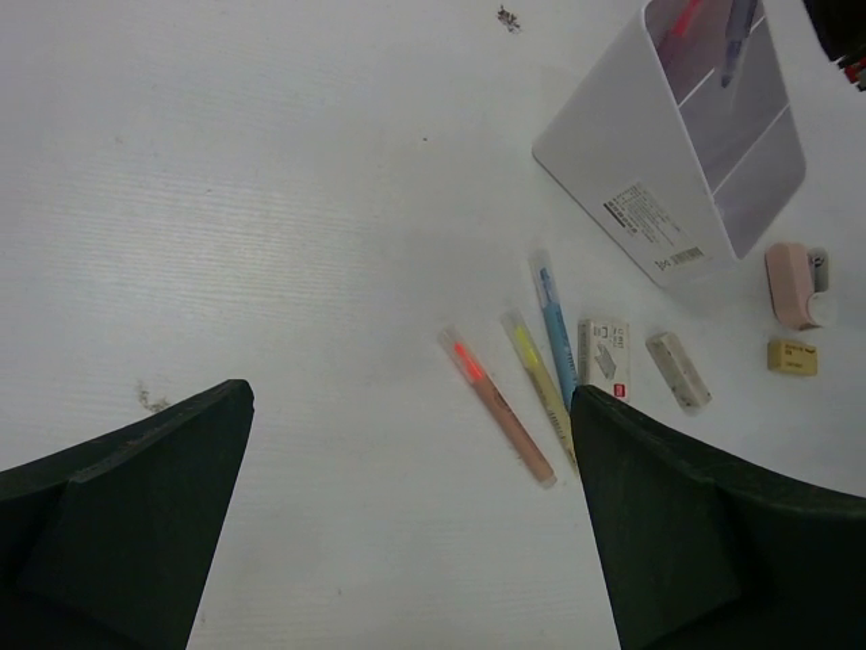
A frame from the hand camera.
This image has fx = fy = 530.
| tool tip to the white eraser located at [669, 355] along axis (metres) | 0.13 |
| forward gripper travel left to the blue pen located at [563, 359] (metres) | 0.12 |
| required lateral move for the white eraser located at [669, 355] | right |
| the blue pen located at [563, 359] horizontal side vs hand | right |
